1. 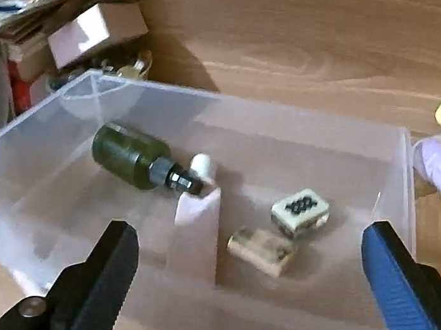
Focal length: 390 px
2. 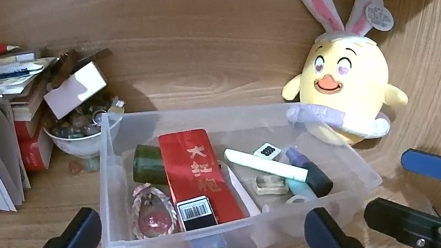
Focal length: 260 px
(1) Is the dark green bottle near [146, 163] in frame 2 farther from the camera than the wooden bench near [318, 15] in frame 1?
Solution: no
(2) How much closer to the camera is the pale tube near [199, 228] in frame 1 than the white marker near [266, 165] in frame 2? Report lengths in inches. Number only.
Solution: 1.9
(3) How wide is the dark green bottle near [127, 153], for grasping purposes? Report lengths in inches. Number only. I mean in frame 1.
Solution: 1.6
